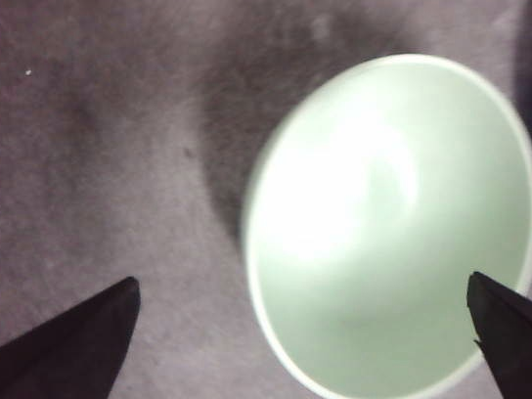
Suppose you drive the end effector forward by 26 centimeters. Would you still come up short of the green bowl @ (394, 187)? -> Nope.
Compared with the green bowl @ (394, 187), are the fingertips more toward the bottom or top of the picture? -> Bottom.
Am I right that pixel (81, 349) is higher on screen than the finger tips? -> Nope.
